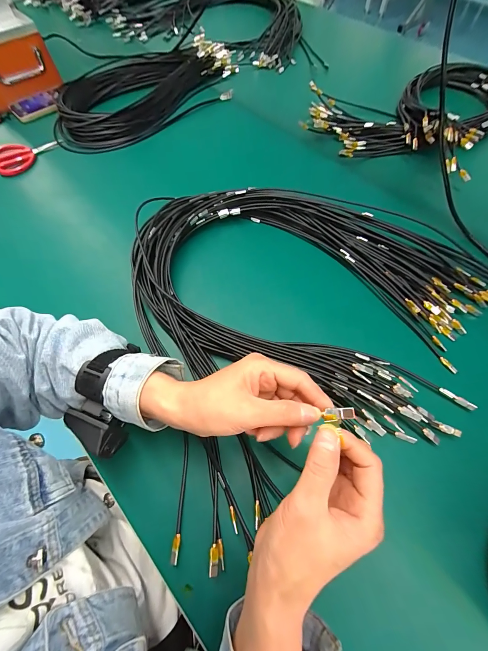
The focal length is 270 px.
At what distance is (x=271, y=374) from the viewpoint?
8.35 inches

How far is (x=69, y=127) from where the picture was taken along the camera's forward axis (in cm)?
59.9

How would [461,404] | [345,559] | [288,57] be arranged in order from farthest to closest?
[288,57], [461,404], [345,559]

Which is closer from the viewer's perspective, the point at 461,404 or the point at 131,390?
the point at 131,390

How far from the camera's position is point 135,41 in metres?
0.86

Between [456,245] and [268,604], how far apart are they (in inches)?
19.32

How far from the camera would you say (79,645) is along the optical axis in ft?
0.57

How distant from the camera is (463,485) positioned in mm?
280

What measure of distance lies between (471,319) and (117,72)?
3.081ft

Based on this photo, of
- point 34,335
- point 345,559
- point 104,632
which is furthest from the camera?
point 34,335

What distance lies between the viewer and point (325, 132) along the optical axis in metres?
0.60

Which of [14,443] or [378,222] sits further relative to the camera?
[378,222]

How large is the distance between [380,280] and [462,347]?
13.8cm

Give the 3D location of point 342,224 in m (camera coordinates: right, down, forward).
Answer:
(0.155, -0.154, 0.429)

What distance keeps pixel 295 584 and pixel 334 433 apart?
91 millimetres

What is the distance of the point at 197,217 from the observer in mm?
444

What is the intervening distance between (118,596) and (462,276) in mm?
554

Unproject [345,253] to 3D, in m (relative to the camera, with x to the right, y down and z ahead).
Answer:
(0.158, -0.108, 0.422)

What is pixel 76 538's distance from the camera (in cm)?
23.4

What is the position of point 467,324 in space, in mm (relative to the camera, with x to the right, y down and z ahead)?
(314, 1, 374)

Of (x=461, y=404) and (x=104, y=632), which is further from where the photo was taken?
(x=461, y=404)

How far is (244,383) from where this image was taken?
0.685ft

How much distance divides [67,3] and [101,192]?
33.23 inches
